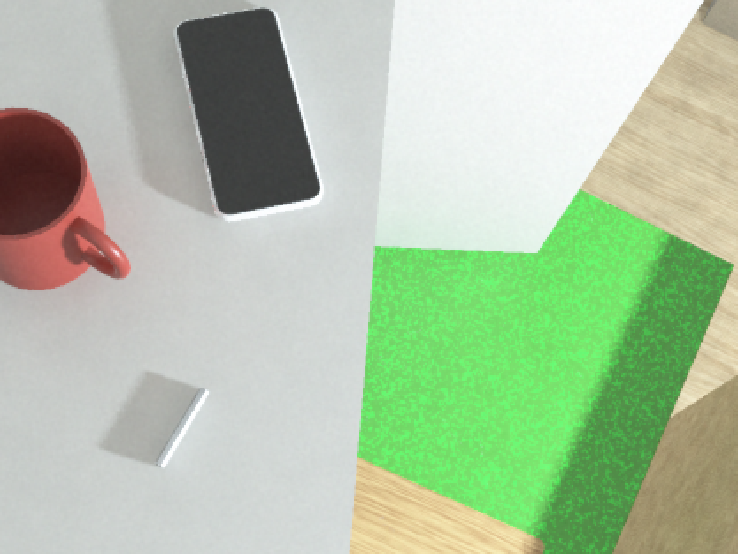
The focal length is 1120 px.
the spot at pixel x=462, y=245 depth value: 5 ft.
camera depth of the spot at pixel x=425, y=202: 4 ft.
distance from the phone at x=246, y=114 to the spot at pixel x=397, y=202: 2 ft.
